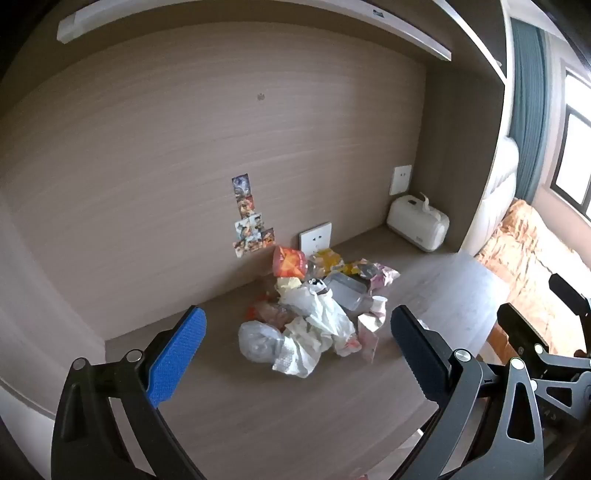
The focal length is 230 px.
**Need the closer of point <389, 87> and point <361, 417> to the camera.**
point <361, 417>

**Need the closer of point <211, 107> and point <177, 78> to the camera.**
point <177, 78>

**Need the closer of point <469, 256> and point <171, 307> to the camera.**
point <171, 307>

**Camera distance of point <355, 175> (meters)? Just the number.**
0.479

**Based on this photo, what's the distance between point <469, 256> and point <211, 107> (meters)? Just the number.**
0.728

